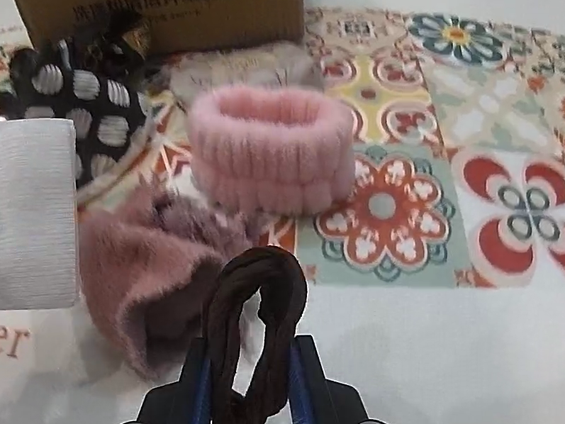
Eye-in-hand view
Query: Left or right: which way does the pink fluffy headband at (276, 152) travel to reach the mauve cloth at (150, 260) in this shot?
Options: left | right
Result: left
Query: To reach the pink fluffy headband at (276, 152) in this image, which way should the mauve cloth at (150, 260) go vertically?
Options: down | up
Result: up
Query: Looking at the gripper camera image, is the pink fluffy headband at (276, 152) wider than 4 inches?
Options: Yes | No
Result: No
